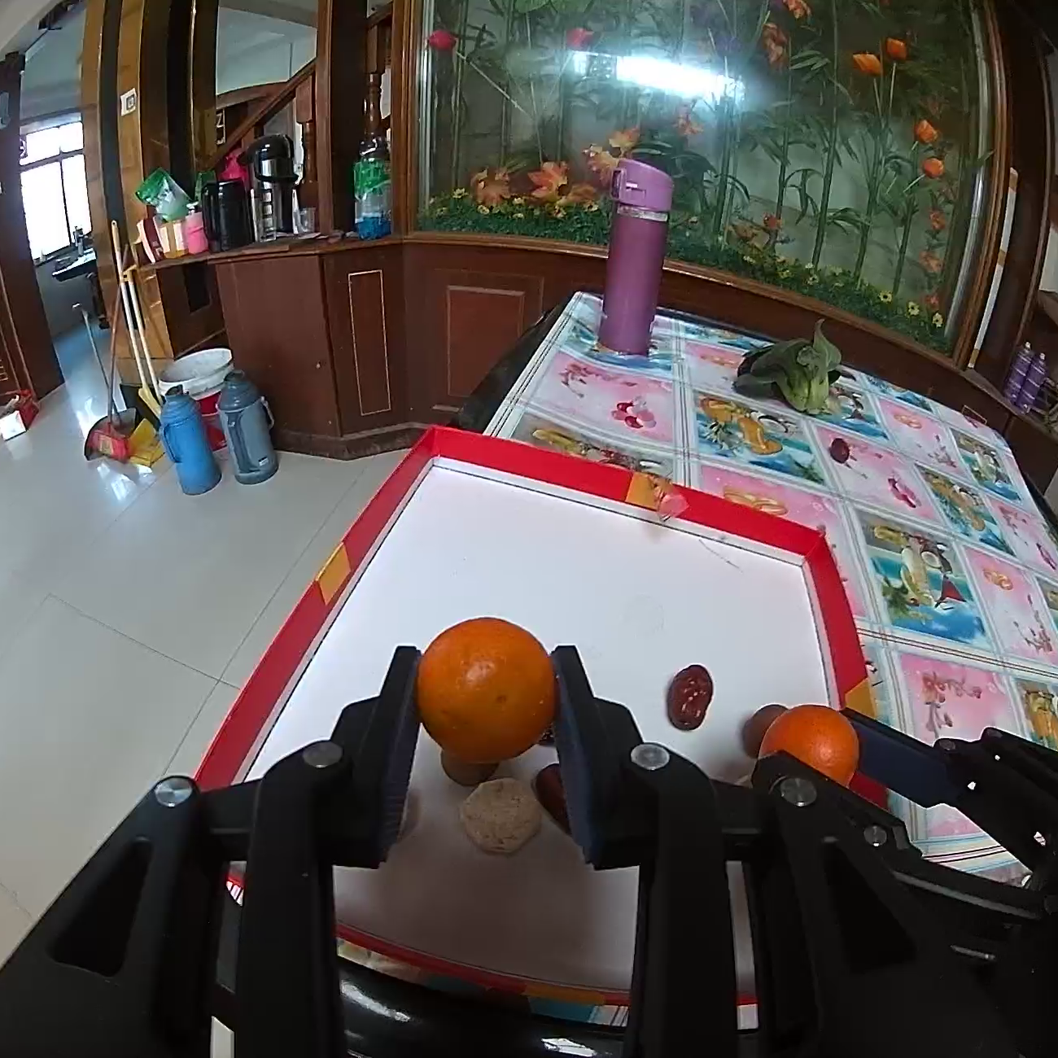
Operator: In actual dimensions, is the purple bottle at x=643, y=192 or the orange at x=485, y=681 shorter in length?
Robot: The orange
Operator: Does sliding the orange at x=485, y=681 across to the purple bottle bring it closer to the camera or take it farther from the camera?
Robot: Farther
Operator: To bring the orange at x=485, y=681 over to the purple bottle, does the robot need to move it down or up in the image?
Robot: Up
